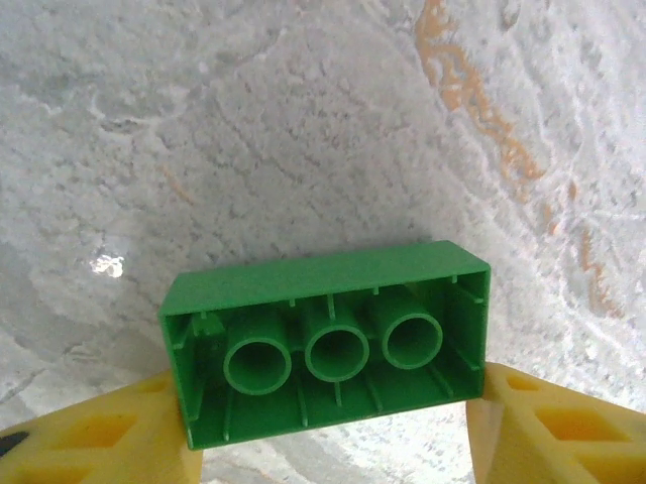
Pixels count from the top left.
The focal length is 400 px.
**Question:** What's the real length of the green brick located at <284, 347>, longest dimension?
1: 0.062 m
2: 0.029 m
**Answer:** 1

**Question:** how wide the green brick located at <284, 347> is?
1: 0.017 m
2: 0.008 m
3: 0.036 m
4: 0.078 m
**Answer:** 3

